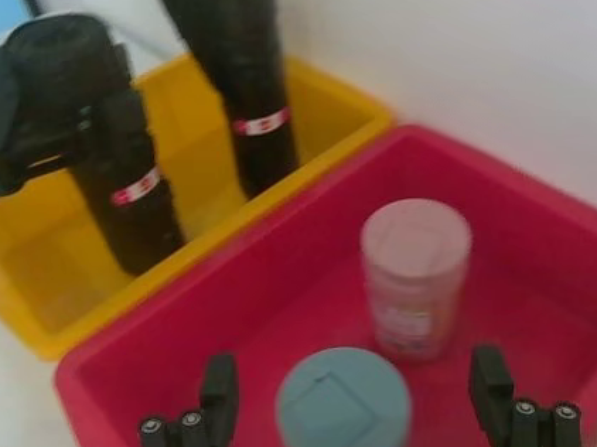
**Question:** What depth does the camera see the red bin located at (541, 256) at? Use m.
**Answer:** 0.298 metres.

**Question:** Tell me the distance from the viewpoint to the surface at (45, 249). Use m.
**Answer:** 0.394 metres.

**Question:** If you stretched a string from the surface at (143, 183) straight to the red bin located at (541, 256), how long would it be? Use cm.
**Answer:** 21.8 centimetres.

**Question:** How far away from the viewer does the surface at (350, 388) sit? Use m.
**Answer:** 0.206 metres.

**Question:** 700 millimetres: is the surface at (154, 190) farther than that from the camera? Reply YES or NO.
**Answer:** NO.

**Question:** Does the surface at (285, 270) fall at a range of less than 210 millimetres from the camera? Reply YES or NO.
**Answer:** NO.

